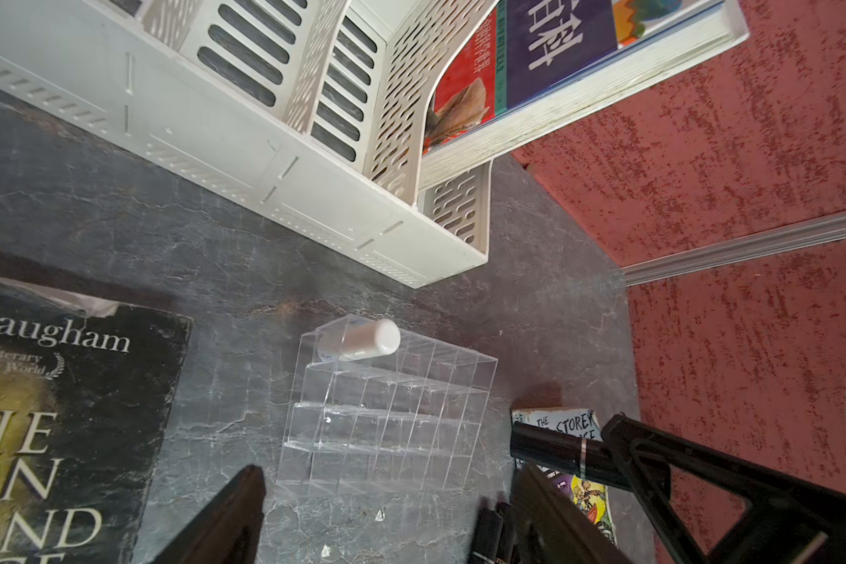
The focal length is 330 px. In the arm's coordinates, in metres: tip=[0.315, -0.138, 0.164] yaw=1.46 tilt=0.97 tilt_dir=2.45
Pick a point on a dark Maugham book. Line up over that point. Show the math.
Dark Maugham book: pixel (49, 370)
Going straight down, the gripper lands at: (236, 438)
Gap right in the image ≈ -0.090 m
Gap up in the image ≈ 0.033 m
Image right, in the arm's axes = (cos(yaw), sin(yaw)) = (cos(1.46), sin(1.46)) = (0.111, 0.994)
Image up, in the arm's axes = (-sin(yaw), cos(yaw)) = (-0.994, 0.111)
Move = gap right × image right + gap up × image up = -0.090 × (0.111, 0.994) + 0.033 × (-0.994, 0.111) = (-0.043, -0.086) m
Goal = tip + move = (0.315, -0.138) + (-0.043, -0.086) = (0.272, -0.224) m
Length of the move = √((-0.043)² + (-0.086)²) = 0.096 m
Lined up to begin with (within 0.02 m)? 0.096 ≥ 0.02, so no
